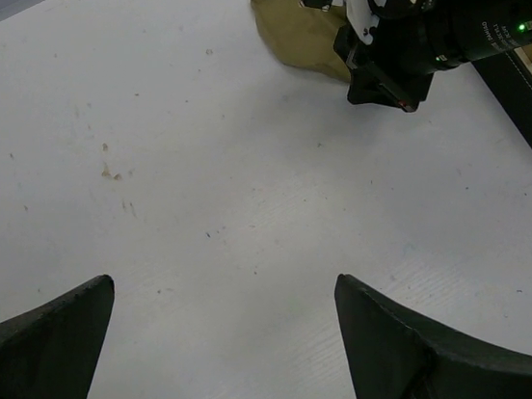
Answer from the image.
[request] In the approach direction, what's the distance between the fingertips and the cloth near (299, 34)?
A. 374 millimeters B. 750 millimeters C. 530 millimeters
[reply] A
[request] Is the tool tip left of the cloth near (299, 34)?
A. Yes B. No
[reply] A
